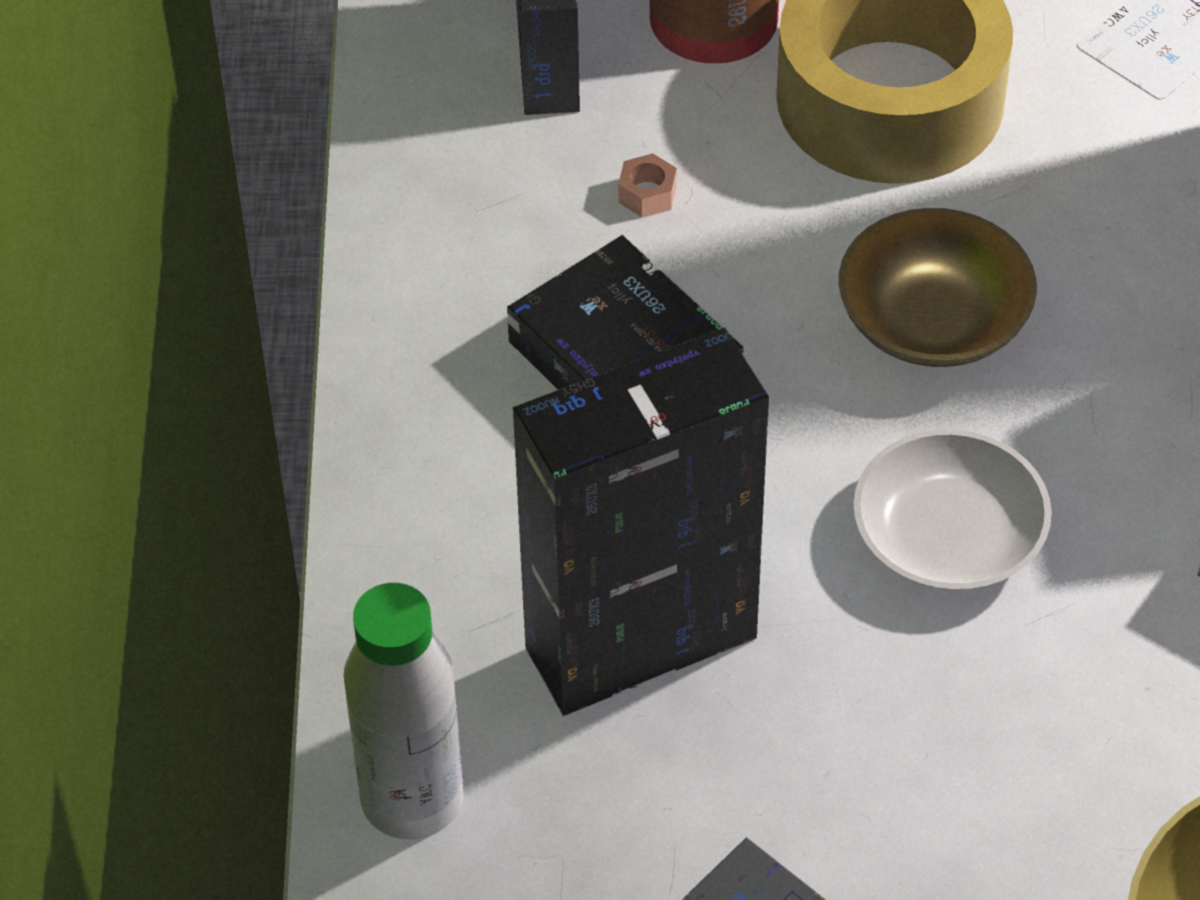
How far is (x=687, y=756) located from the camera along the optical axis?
1.362 meters

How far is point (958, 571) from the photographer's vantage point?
4.632 ft

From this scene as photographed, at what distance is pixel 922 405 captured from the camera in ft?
4.830

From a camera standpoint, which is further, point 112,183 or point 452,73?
point 452,73

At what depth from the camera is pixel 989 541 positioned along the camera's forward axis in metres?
1.421

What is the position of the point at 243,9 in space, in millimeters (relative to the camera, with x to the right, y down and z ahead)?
(-315, -389, 2866)

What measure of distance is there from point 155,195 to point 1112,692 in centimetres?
53.6

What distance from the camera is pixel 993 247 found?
1504mm

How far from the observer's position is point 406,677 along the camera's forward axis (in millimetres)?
1254

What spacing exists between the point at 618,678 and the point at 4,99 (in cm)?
36.5

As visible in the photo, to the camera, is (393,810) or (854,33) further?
(854,33)

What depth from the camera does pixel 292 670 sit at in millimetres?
2237

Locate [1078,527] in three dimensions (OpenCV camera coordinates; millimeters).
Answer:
(211, 34, 1430)

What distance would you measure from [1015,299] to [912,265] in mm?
53

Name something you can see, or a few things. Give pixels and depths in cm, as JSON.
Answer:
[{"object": "bottle", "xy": [402, 715], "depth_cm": 126.4}, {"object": "bowl", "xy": [937, 286], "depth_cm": 150.9}]

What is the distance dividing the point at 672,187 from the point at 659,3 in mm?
109

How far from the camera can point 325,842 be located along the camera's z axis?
133.9 centimetres

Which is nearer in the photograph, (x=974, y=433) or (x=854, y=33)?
(x=974, y=433)
